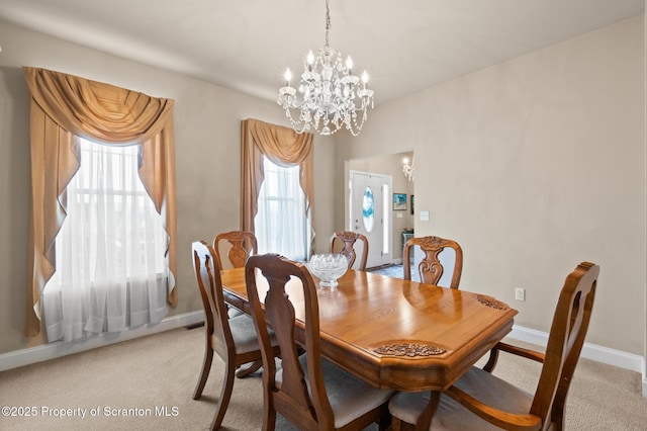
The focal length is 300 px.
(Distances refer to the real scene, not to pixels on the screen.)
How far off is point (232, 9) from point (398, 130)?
2440 millimetres

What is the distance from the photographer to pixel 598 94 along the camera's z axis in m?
2.50

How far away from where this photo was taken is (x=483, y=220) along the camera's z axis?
3.18 meters

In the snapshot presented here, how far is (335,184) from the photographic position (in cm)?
485

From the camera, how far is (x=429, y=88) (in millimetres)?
3631

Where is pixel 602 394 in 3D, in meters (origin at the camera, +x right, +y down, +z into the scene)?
(1.87, 1.20, 2.02)

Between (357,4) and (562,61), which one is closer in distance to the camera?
(357,4)

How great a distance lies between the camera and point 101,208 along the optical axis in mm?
2727

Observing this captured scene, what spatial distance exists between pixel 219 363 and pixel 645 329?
3.12m

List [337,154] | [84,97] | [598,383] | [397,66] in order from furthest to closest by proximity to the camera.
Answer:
[337,154]
[397,66]
[84,97]
[598,383]

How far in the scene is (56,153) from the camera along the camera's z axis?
8.09 ft

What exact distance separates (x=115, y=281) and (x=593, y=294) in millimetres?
3375

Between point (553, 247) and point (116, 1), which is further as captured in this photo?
point (553, 247)

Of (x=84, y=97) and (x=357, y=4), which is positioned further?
(x=84, y=97)

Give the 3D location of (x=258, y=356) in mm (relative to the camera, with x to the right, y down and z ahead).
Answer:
(-382, 826, 1767)

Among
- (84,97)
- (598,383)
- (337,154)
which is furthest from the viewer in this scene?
(337,154)

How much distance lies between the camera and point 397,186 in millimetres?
6781

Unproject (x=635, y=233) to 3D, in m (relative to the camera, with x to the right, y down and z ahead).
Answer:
(2.44, 0.14, 2.37)

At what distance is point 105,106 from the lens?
106 inches

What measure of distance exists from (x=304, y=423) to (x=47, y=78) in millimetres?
3098

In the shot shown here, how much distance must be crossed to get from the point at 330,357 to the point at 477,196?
9.03ft

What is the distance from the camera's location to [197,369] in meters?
2.36

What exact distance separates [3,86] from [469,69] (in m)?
4.14
